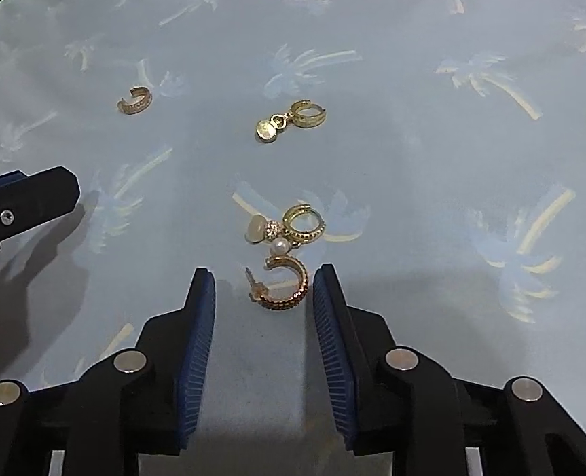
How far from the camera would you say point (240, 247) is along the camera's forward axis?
0.146 metres

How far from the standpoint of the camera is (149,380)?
0.075m

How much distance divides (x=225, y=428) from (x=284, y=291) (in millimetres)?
47

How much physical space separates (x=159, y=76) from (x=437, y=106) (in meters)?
0.149

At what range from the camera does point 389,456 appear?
102mm

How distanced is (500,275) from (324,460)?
7.7cm

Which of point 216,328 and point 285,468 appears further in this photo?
point 216,328

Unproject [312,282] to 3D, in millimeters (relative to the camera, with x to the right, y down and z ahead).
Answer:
(6, 14, 135)

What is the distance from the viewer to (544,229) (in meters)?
0.128

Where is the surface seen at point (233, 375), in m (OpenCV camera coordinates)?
(-0.017, 0.042, 0.122)

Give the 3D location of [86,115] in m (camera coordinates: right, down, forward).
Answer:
(-0.115, -0.066, 0.206)

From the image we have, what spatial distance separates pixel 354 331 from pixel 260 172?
0.284ft

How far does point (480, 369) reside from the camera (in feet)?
0.361

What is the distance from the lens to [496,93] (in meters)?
0.165

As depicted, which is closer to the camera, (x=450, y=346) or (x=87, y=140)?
(x=450, y=346)

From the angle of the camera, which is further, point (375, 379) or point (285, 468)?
point (285, 468)

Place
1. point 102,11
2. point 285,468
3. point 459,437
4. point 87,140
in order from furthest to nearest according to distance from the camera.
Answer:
1. point 102,11
2. point 87,140
3. point 285,468
4. point 459,437

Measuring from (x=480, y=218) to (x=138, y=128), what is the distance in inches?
6.24

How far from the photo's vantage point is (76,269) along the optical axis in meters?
0.152

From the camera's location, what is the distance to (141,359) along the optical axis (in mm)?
77

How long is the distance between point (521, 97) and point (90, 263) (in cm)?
19.7

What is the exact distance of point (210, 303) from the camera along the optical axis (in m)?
0.117

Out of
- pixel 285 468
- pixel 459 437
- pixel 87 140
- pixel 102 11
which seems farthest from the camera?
pixel 102 11
